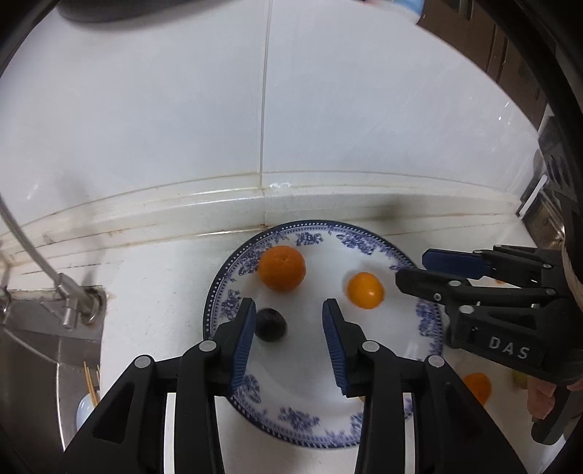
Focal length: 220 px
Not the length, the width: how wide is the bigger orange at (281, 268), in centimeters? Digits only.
4.0
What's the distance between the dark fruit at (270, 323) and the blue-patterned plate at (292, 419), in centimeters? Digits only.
7.6
